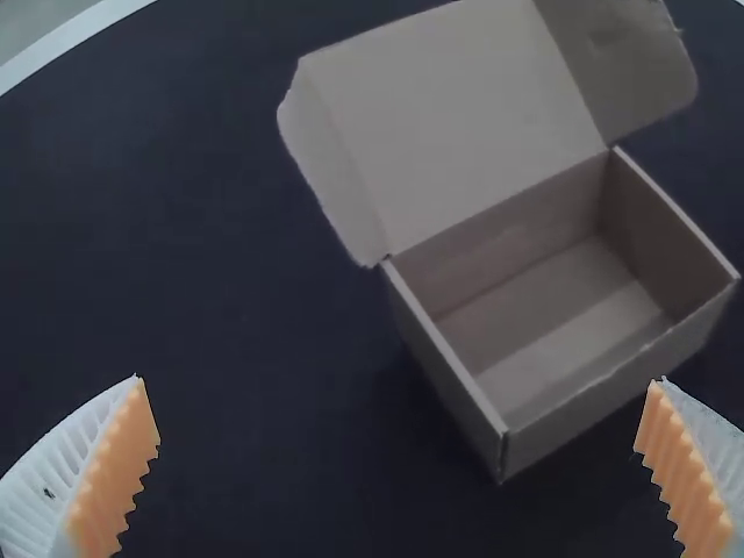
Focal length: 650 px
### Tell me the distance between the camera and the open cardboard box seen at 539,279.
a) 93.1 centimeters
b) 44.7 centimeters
b) 44.7 centimeters

